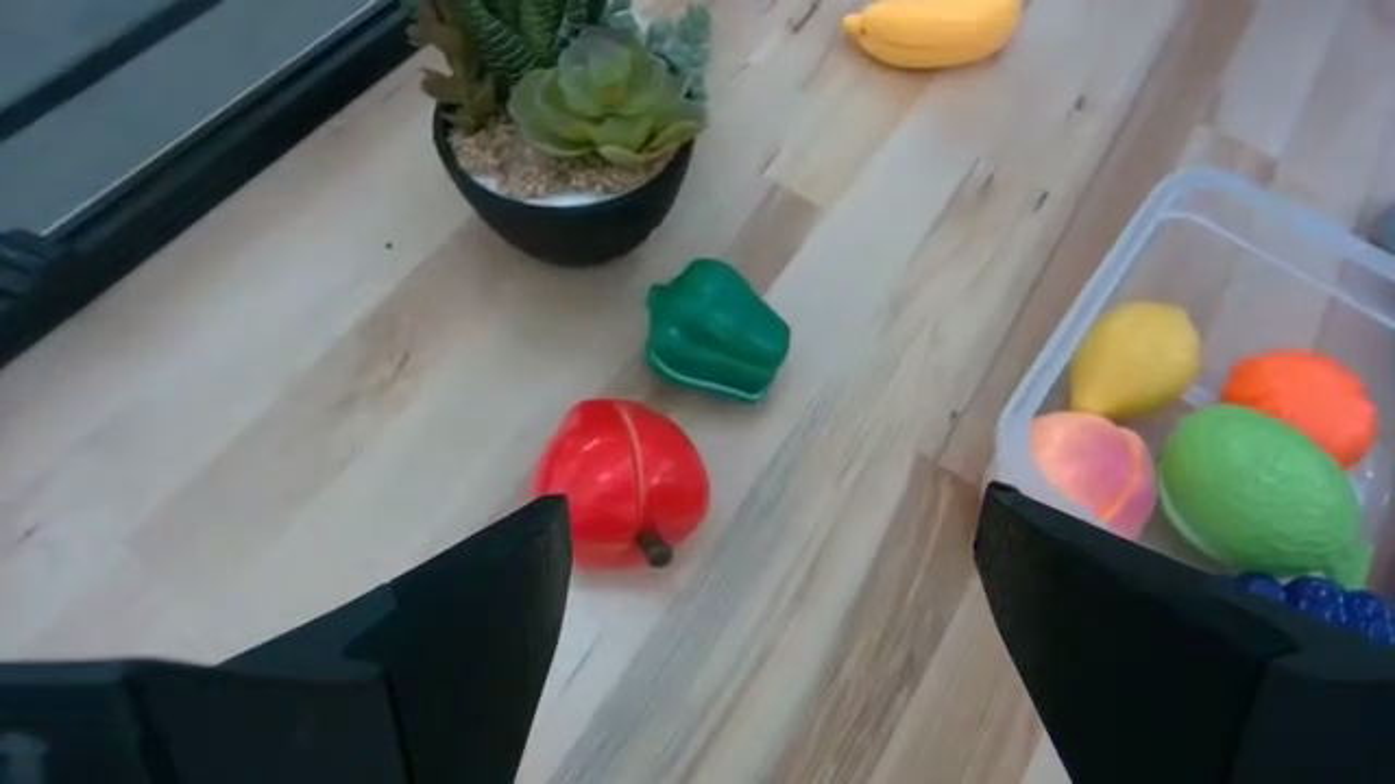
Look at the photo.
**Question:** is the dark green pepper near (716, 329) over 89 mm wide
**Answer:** No.

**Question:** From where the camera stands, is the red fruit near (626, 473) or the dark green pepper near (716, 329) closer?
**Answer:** The red fruit.

